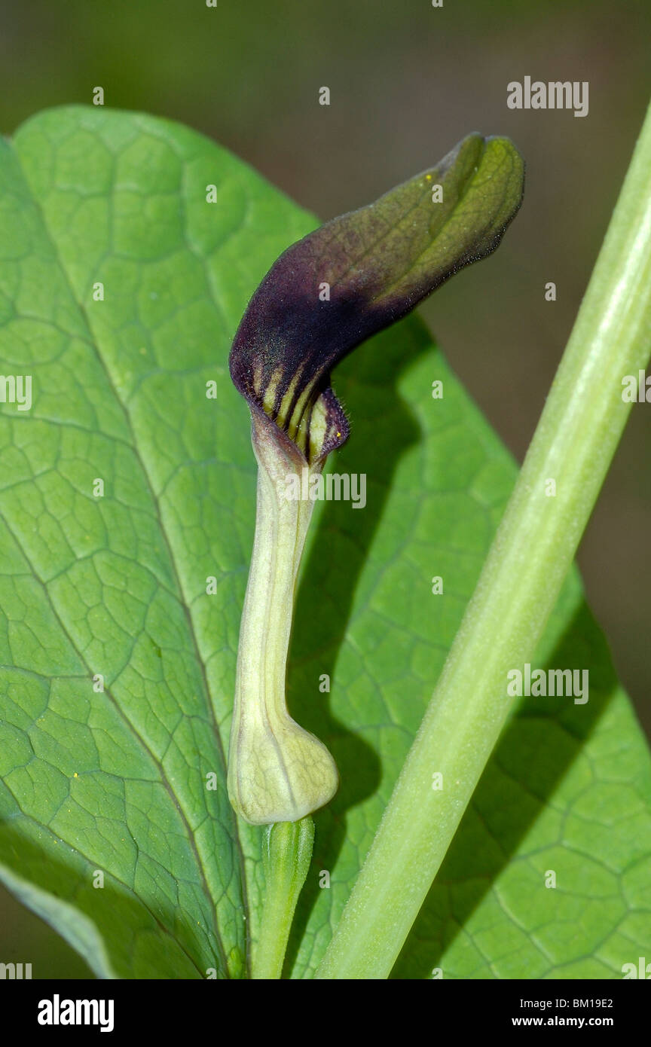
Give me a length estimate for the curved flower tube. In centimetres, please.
3.8 cm
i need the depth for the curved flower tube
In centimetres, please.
9.0 cm
